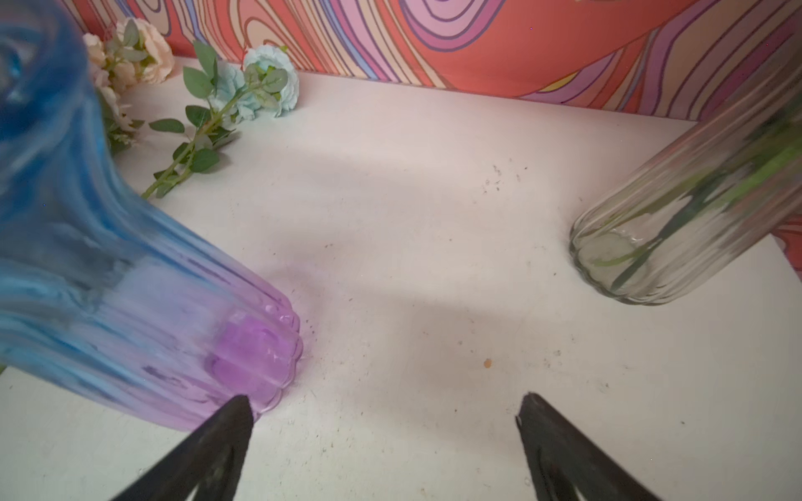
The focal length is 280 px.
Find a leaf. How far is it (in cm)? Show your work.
Position in the image: (168, 124)
Edge pixels: (149, 123), (183, 126)
Size in pixels = √((183 - 149)² + (126 - 123)²) = 34 px
Real size ≈ 4.3 cm
Distance = focal length · real size / size in pixels = 280 · 4.3 / 34 = 35.4 cm
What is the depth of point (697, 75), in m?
0.40
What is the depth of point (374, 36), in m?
0.44
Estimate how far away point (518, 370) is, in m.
0.24
